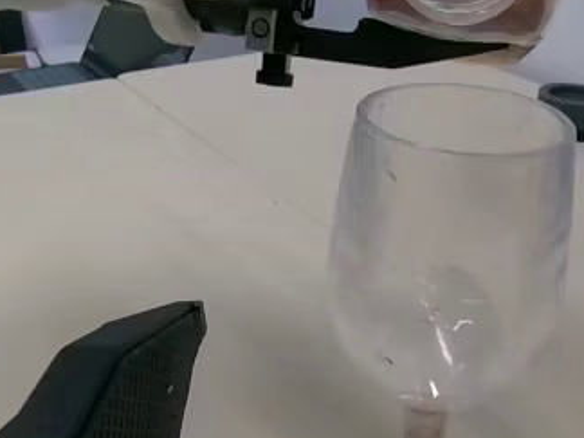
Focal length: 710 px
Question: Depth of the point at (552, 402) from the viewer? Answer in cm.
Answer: 34.7 centimetres

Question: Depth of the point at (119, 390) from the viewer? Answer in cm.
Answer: 7.4 centimetres

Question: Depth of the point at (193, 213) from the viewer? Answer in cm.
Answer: 53.5 centimetres

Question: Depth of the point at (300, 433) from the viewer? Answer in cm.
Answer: 33.4 centimetres

